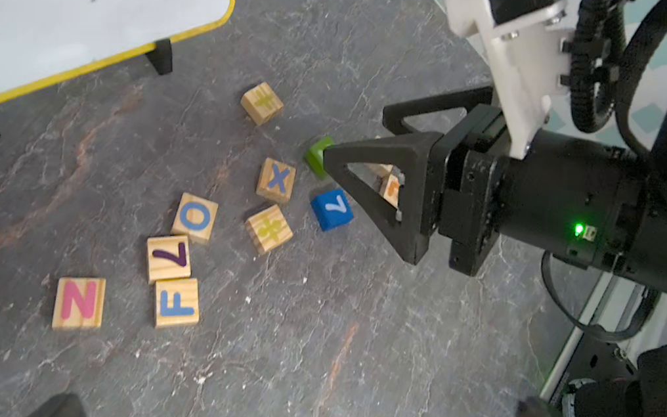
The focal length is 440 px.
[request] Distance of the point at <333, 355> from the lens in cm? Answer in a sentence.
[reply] I'd say 37.5 cm.
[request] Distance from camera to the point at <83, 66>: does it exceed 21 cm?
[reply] yep
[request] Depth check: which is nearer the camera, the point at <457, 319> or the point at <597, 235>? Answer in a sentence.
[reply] The point at <597, 235> is closer.
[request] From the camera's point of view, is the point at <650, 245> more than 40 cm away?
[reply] nope
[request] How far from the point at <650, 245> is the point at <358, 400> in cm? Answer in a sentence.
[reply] The distance is about 24.1 cm.
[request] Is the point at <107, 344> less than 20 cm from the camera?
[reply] nope
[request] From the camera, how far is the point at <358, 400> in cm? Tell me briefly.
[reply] 37.1 cm.
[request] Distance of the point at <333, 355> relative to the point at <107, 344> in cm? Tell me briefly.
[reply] Estimated: 17.4 cm.
